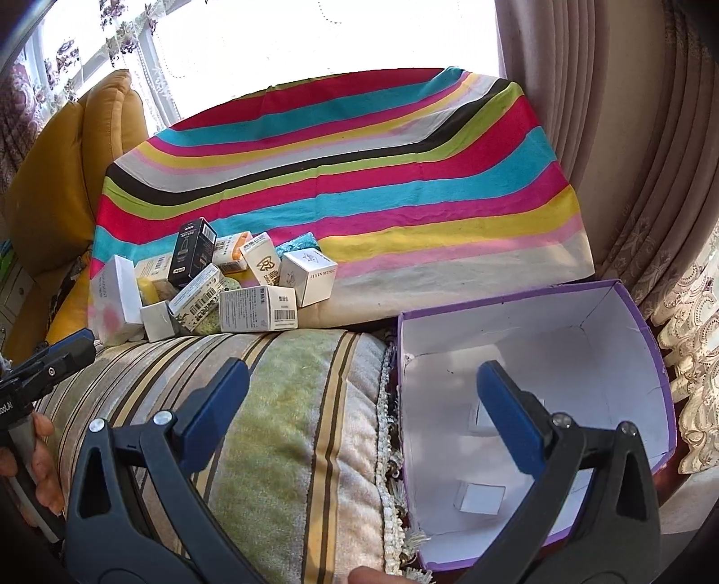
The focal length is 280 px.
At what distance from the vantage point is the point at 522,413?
6.9 centimetres

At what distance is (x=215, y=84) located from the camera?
567 millimetres

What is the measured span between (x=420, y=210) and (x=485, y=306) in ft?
0.537

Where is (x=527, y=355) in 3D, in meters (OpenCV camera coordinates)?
(0.222, 0.102, 0.317)

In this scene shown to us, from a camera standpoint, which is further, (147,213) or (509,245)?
(147,213)

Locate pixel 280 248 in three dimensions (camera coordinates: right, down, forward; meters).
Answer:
(-0.094, -0.036, 0.305)

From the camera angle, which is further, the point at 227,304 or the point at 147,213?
the point at 147,213

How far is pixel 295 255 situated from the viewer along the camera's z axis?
0.864 feet

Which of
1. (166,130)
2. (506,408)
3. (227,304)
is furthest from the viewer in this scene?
(166,130)

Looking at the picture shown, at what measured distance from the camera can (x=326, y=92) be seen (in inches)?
22.66

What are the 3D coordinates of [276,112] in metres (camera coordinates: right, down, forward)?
(-0.222, -0.429, 0.589)

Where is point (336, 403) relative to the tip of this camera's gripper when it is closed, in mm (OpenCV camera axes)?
(-19, 45, 39)

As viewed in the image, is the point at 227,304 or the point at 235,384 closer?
the point at 235,384

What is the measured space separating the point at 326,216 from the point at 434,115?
1.122 ft

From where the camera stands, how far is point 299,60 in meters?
0.546

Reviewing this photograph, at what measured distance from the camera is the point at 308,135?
597 millimetres

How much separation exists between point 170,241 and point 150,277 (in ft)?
0.557

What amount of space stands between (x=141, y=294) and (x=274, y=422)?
24.8cm

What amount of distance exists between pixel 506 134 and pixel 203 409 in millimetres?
500

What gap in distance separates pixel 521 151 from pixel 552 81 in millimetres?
165

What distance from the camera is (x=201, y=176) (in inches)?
21.45

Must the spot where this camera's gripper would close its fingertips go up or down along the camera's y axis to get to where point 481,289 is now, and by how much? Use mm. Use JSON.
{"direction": "up", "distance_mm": 26}

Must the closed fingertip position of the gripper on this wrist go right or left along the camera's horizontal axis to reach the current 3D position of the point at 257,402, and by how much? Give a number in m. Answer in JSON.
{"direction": "left", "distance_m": 0.066}

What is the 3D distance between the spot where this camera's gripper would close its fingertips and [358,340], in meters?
0.124

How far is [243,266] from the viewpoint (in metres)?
0.321

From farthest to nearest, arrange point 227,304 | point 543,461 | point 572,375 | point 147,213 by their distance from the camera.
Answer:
point 147,213, point 572,375, point 227,304, point 543,461

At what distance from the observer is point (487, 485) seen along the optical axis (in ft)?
0.687
